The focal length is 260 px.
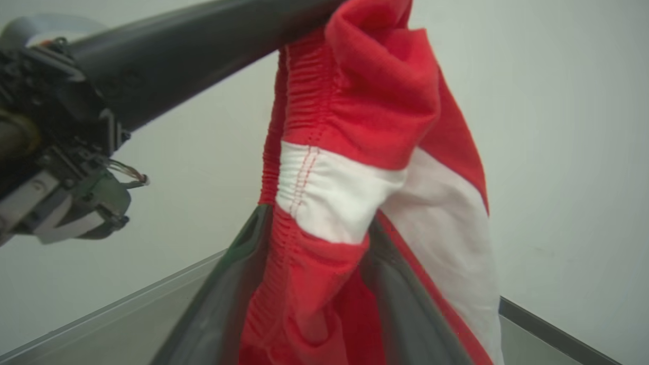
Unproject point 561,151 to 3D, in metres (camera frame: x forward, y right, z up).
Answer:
(0.425, 0.390, 0.052)

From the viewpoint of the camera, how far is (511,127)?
48.0 cm

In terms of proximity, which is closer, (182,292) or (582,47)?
(582,47)

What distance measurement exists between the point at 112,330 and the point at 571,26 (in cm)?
108.7

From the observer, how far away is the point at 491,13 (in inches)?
17.80

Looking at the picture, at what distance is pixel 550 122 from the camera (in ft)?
1.402

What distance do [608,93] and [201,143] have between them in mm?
760

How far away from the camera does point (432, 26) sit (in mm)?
544

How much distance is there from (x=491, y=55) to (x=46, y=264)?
0.967 metres

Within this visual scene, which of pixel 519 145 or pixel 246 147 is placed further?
pixel 246 147

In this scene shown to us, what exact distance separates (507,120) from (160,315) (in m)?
0.901

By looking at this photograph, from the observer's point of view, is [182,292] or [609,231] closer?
[609,231]

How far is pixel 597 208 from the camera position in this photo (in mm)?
402

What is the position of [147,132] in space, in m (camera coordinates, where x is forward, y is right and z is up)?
(0.580, -0.390, 0.110)

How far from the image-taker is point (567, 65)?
1.276 feet

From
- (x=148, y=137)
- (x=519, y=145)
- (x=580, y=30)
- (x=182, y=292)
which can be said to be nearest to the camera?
(x=580, y=30)

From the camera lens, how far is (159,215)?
2.093ft

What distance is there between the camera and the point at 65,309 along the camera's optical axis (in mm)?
564

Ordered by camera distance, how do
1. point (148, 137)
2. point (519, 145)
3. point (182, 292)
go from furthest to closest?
1. point (182, 292)
2. point (148, 137)
3. point (519, 145)

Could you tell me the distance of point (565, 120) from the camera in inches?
16.12

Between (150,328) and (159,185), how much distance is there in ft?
1.176

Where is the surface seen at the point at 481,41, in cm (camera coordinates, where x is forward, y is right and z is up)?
(48.0, 28.0, 25.1)

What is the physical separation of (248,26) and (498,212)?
61.0 centimetres
